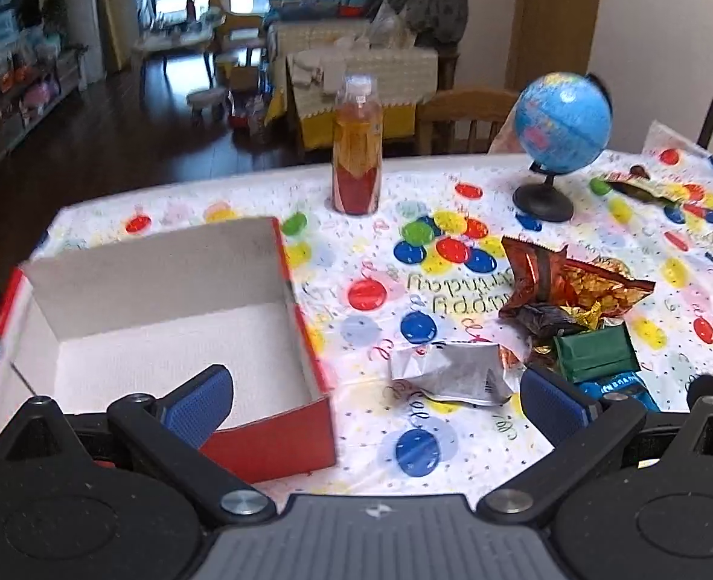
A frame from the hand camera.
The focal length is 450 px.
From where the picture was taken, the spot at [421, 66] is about 6.3 feet away.
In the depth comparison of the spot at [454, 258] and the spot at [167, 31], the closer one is the spot at [454, 258].
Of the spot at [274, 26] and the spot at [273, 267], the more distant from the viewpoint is the spot at [274, 26].
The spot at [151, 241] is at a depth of 1.3 feet.
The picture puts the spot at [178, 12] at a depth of 12.3 feet.
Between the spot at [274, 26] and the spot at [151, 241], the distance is 8.8 feet.
